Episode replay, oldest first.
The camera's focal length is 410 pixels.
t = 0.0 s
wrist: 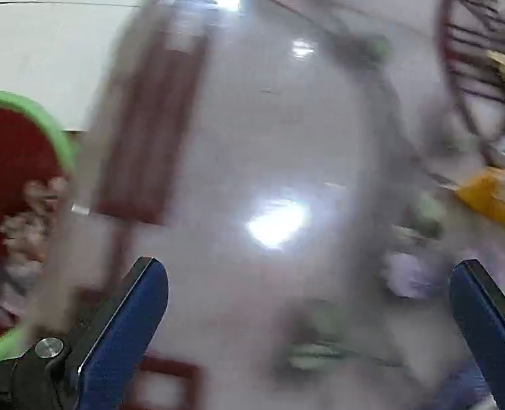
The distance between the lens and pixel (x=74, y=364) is 7.3 cm.
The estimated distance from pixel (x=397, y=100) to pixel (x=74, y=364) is 26.3 cm.
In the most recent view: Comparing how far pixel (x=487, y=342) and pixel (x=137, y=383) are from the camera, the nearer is pixel (x=487, y=342).
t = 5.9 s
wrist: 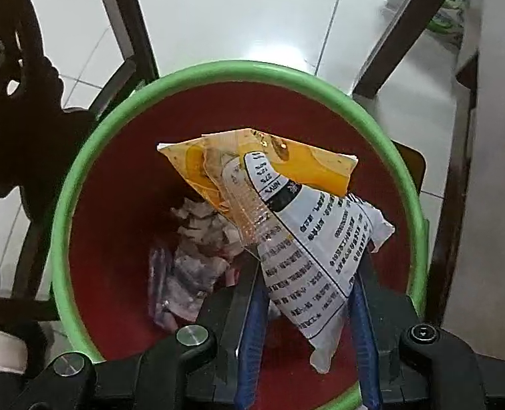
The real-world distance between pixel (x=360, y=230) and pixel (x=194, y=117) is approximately 21.8 cm.
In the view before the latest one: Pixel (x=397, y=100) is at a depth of 27.0 cm.
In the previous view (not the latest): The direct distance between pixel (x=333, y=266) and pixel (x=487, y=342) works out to 14.5 cm.
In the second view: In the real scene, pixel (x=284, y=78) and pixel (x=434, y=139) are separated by 88.3 cm, point to point.
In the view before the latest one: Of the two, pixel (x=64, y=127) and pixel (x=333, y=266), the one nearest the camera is pixel (x=333, y=266).
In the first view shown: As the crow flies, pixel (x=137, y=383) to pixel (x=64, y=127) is 103.0 cm.
